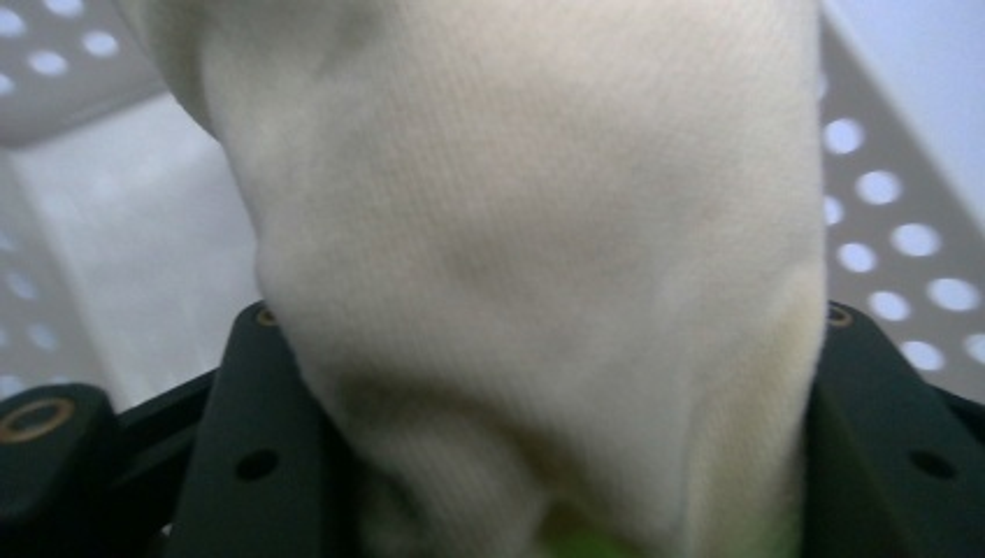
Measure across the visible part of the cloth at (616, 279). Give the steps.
Real size ≈ 7.1 cm
Edges: (259, 279), (823, 279)
Size in pixels = 823 - 259 = 564 px
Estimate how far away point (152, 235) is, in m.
0.160
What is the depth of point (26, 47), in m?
0.141
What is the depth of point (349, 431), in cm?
6.1
